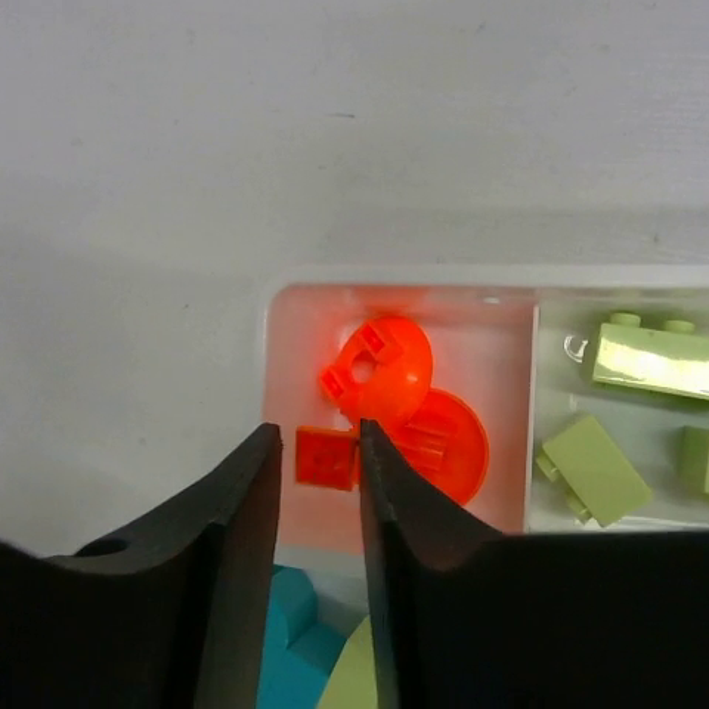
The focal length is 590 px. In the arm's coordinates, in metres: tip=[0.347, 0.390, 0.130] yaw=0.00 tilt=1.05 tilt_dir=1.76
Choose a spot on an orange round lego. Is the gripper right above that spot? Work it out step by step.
Orange round lego: at (377, 380)
Spot straight below the gripper: (404, 438)
Offset right in the image ≈ -0.003 m
Offset up in the image ≈ 0.021 m
Image right, in the arm's axes = (cos(yaw), sin(yaw)) = (cos(0.00), sin(0.00)) = (1.000, 0.000)
Image up, in the arm's axes = (-sin(yaw), cos(yaw)) = (0.000, 1.000)
Move = offset right * image right + offset up * image up = -0.003 * (1.000, 0.000) + 0.021 * (0.000, 1.000) = (-0.003, 0.021) m
Goal = tip + move = (0.347, 0.390) + (-0.003, 0.021) = (0.344, 0.411) m
Distance to move = sqrt((-0.003)^2 + 0.021^2) = 0.021 m
Lined up (within 0.02 m)? 0.021 >= 0.02, so no
